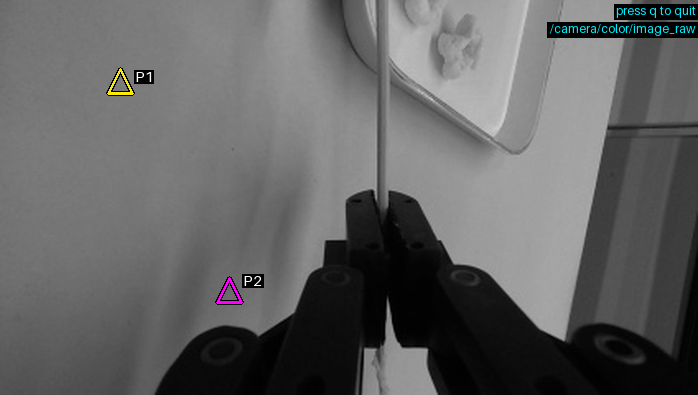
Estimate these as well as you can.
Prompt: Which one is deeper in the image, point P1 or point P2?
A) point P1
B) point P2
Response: B) point P2

